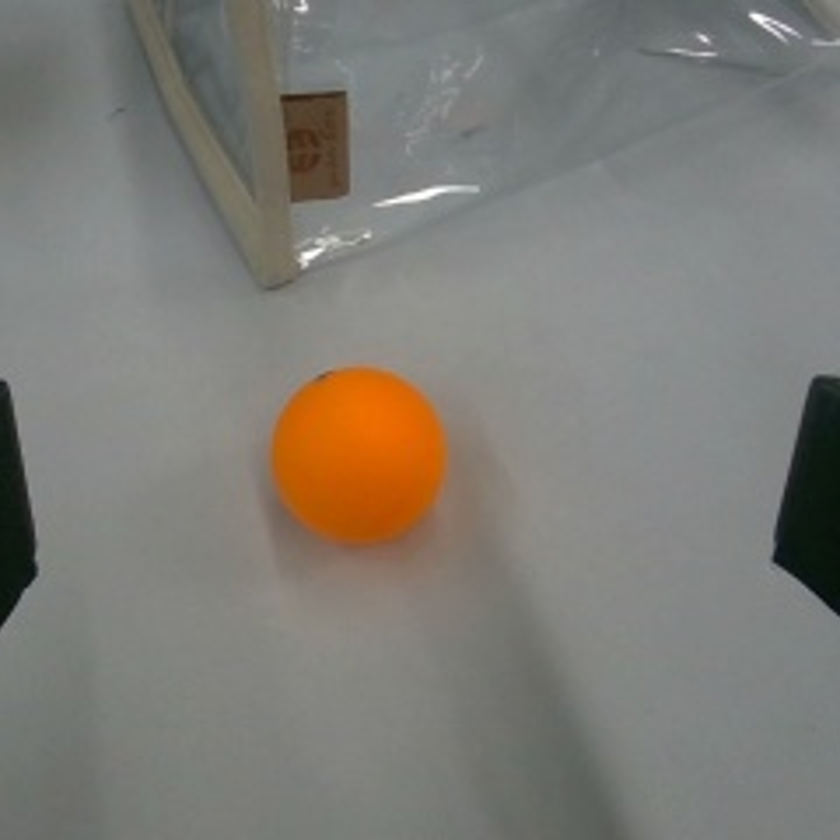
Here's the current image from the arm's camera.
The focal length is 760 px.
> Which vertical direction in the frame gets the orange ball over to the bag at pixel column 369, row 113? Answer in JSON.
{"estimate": "up"}
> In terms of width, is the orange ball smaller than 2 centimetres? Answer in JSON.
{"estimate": false}
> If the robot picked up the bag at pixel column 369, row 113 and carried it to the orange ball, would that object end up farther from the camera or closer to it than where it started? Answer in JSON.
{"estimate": "closer"}
